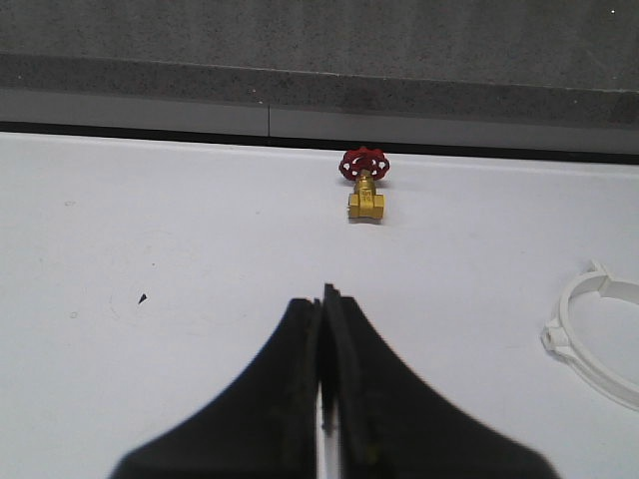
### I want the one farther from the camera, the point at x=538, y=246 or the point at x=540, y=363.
The point at x=538, y=246.

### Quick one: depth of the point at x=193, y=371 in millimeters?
355 mm.

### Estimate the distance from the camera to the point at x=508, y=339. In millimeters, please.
389 mm.

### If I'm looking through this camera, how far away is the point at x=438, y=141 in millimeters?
566 mm.

